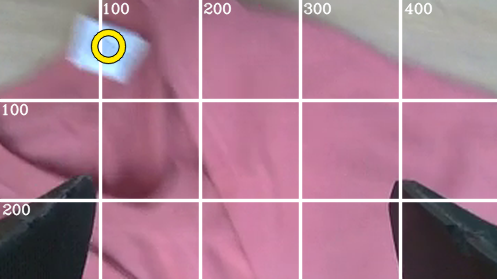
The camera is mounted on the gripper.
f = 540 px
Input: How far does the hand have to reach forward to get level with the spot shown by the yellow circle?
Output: 137 millimetres
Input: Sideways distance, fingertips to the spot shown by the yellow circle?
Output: 77 millimetres to the left
